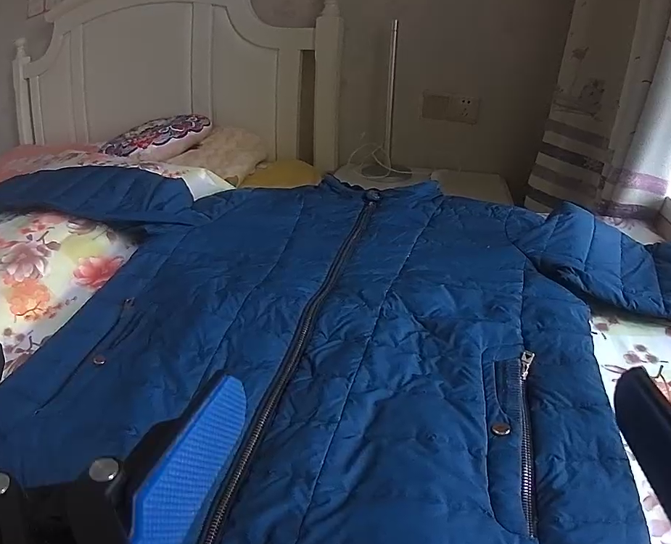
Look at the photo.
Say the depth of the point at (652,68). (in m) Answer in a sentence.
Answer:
From the viewpoint of this photo, the point at (652,68) is 0.477 m away.
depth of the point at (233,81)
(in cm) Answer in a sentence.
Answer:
The point at (233,81) lies at roughly 127.8 cm from the camera.
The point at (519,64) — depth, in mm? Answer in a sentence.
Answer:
Relative to the camera, the point at (519,64) sits at a depth of 1093 mm.
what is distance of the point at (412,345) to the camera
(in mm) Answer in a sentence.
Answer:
The point at (412,345) sits 321 mm from the camera.
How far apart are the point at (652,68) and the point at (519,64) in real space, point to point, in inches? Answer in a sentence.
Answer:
The straight-line distance between the point at (652,68) and the point at (519,64) is 27.0 in.
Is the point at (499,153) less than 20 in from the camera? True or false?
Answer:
False
